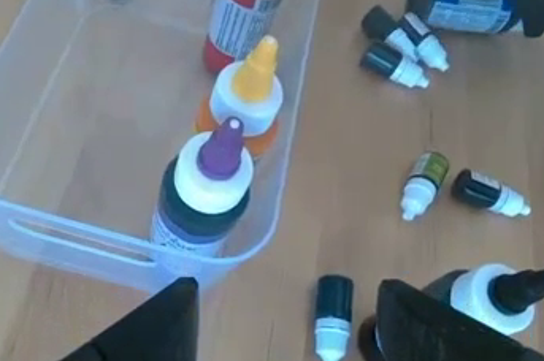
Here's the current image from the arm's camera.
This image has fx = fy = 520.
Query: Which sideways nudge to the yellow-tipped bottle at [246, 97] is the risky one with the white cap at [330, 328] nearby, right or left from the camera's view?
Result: right
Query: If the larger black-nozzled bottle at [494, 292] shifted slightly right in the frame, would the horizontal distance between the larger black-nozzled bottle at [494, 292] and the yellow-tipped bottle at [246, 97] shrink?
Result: no
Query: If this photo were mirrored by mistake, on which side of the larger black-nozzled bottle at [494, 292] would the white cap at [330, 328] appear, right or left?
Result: right
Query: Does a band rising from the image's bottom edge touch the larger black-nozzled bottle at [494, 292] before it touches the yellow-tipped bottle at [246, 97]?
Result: yes
